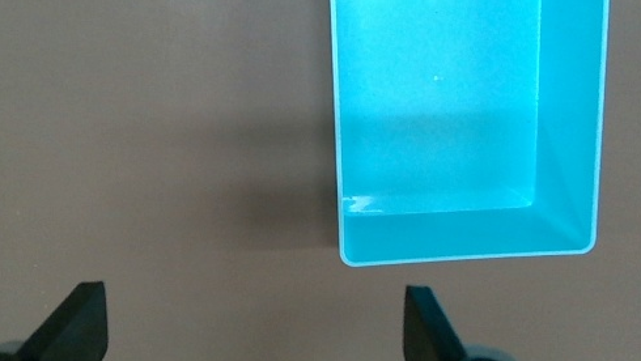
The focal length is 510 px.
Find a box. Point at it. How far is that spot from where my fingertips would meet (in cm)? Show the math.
Where the fingertips would meet: at (260, 298), depth ≈ 16.4 cm
Box: at (572, 73), depth ≈ 48.8 cm
Ahead = object depth − fingertip depth = 48.8 − 16.4 = 32.4 cm
Right of the fingertips ≈ 28.1 cm
Down from the fingertips ≈ -9.9 cm
Straight-line distance = √(ahead² + right² + down²) = √(32.4² + 28.1² + (-9.9)²) = 44.0 cm
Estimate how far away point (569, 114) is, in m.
0.496
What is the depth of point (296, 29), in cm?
53.7
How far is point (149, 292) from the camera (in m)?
0.581
